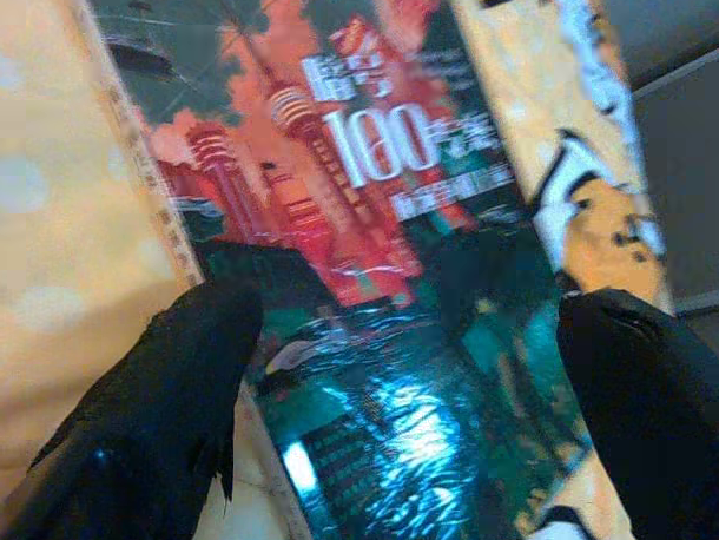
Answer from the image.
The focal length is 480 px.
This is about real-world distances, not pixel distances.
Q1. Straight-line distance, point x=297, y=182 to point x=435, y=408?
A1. approximately 7.8 centimetres

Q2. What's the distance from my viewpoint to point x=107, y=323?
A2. approximately 9.5 centimetres

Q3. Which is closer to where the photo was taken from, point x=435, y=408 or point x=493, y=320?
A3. point x=435, y=408

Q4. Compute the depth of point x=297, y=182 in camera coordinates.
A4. approximately 13.3 centimetres

